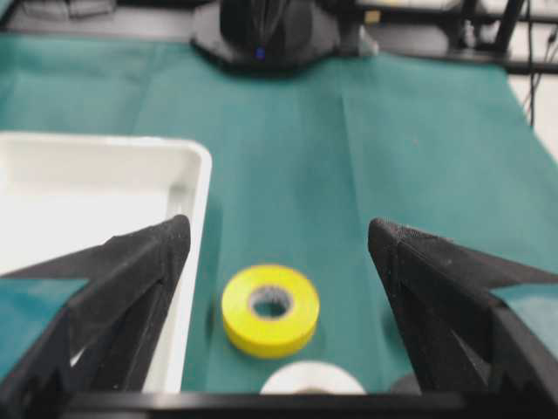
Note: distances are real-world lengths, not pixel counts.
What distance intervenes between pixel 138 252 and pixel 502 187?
0.534m

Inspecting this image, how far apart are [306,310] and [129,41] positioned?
52.3cm

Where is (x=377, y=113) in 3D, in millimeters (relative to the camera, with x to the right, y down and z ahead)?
(131, -112, 675)

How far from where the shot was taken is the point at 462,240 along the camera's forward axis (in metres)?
0.519

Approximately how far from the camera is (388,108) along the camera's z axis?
0.686 metres

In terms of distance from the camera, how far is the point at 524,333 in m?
0.089

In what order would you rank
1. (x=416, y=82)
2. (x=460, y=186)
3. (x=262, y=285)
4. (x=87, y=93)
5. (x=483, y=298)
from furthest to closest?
(x=416, y=82)
(x=87, y=93)
(x=460, y=186)
(x=262, y=285)
(x=483, y=298)

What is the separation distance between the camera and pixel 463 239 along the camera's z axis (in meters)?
0.520

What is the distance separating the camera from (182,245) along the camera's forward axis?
6.28 inches

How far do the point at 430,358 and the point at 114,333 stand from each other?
2.97 inches

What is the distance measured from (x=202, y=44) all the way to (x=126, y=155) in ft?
0.900

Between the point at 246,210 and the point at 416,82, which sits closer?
the point at 246,210

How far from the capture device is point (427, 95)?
71.6 centimetres

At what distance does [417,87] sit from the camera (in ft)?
2.397

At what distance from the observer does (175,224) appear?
0.492ft

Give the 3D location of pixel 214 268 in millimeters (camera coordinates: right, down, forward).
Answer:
(-47, 53, 474)

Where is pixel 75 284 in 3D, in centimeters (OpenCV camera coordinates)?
(-3.6, 1.4, 10.3)

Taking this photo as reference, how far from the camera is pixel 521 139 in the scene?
65.2cm

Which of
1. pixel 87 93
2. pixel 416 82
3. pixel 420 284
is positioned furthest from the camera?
pixel 416 82

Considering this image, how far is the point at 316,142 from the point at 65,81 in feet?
1.067

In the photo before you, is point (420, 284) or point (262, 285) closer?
point (420, 284)

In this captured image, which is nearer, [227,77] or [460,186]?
[460,186]

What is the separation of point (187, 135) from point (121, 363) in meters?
0.508
